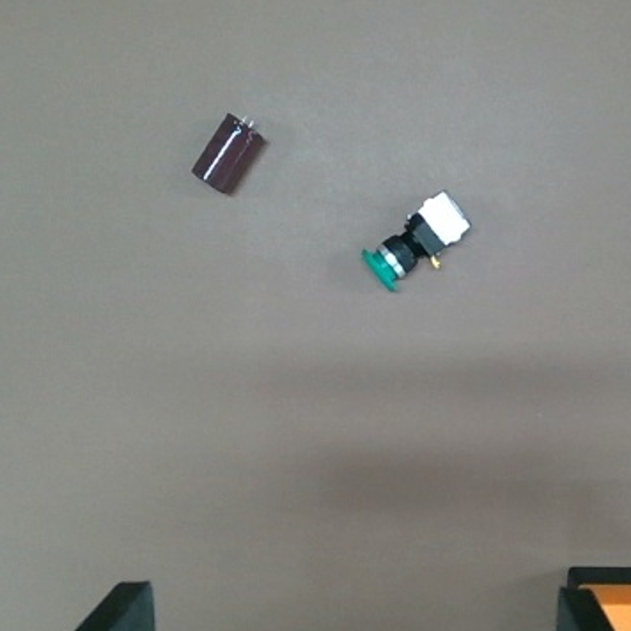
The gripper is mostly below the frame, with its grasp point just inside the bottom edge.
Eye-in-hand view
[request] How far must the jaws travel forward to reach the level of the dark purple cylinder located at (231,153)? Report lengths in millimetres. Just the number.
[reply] 351
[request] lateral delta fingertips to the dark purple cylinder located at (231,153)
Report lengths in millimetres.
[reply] left: 112
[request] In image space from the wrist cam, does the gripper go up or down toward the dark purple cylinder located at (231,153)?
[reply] up
